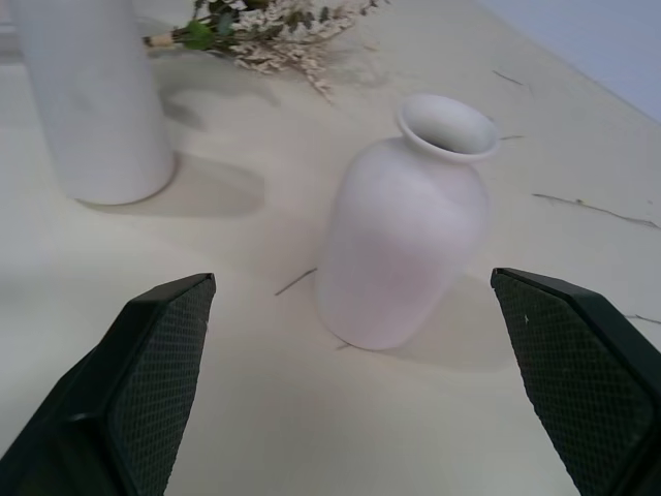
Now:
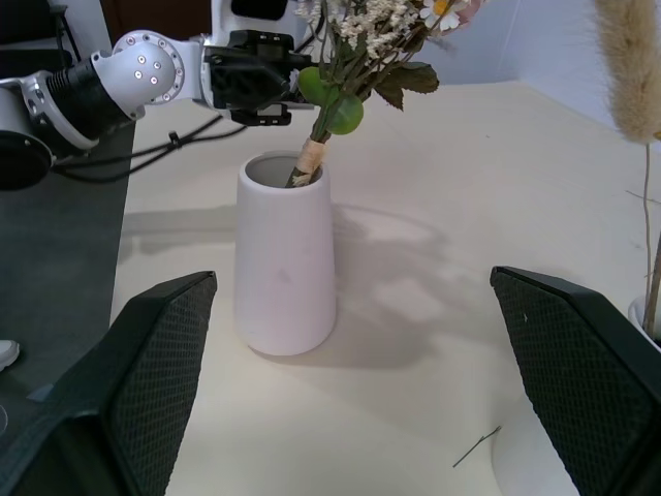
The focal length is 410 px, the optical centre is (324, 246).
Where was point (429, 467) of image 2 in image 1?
[259, 300]
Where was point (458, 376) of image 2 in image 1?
[301, 225]
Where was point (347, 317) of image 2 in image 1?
[194, 174]
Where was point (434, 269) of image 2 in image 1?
[293, 133]
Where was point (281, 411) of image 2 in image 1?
[112, 259]
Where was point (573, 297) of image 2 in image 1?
on the gripper
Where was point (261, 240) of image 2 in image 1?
[55, 56]
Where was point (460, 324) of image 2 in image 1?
[311, 182]
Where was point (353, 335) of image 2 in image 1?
[198, 190]
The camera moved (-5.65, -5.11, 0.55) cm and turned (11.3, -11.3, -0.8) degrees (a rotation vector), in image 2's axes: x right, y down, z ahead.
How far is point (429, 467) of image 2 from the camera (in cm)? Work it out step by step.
In image 1: (259, 300)
Lens distortion: small
Corrected for the turn = (259, 300) rotated by (-11.3, 11.3, 0.8) degrees = (338, 384)
Disparity in x = 338 − 429 = -91 px
Pixels from centre = 338 − 324 = 14 px
Depth = (focal length × move right − pixels from centre × move ahead) / disparity = (410 × (-5.65) − 14 × 0.55) / (-91) = (-2316.5 − 7.7) / (-91) = -2324.2 / (-91) = 25.5 cm
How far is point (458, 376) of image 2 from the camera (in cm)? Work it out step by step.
In image 1: (301, 225)
Lens distortion: small
Corrected for the turn = (301, 225) rotated by (-11.3, 11.3, 0.8) degrees = (382, 307)
Disparity in x = 382 − 458 = -76 px
Pixels from centre = 382 − 324 = 58 px
Depth = (focal length × move right − pixels from centre × move ahead) / disparity = (410 × (-5.65) − 58 × 0.55) / (-76) = (-2316.5 − 31.9) / (-76) = -2348.4 / (-76) = 30.9 cm
